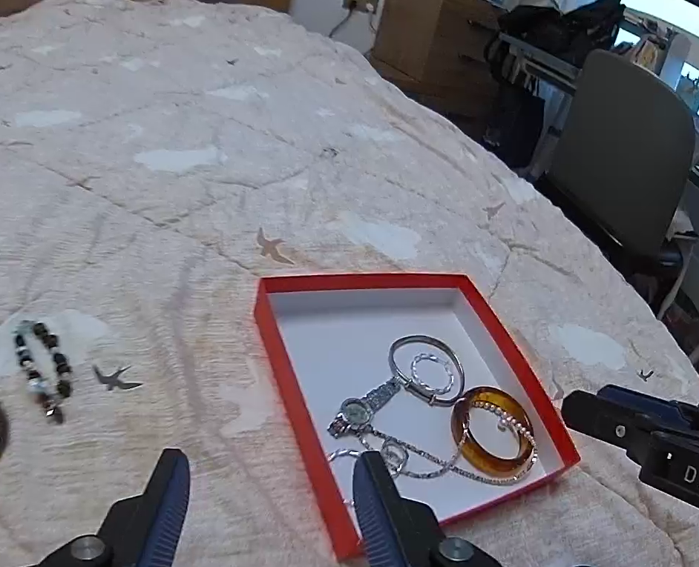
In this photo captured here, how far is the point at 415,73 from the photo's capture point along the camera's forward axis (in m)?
1.712

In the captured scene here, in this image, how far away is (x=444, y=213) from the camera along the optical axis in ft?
1.938

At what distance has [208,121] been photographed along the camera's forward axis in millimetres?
653

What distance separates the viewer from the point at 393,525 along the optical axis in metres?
0.081

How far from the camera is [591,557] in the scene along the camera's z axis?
0.266 meters

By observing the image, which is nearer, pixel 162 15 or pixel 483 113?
pixel 162 15

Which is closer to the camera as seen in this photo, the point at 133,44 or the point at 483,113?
the point at 133,44

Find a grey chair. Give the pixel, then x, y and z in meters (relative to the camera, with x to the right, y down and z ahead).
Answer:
[625,151], at (0.723, -0.359, 0.999)

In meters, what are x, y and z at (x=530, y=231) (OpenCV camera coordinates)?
(0.262, -0.079, 0.622)

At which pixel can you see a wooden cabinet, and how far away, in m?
[432,29], 1.579 m

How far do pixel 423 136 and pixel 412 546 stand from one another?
80.1 centimetres

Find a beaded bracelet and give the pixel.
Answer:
(42, 367)

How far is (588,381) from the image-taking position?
40.8cm

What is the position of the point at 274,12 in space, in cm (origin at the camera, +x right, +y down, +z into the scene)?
(-19.8, -88.4, 128.4)

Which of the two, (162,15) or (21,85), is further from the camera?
(162,15)

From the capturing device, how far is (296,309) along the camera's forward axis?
1.198ft

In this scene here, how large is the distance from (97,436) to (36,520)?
0.068 m

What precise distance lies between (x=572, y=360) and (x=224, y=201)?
403 mm

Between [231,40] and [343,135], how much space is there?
0.574 m

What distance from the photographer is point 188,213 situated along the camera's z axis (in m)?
0.445
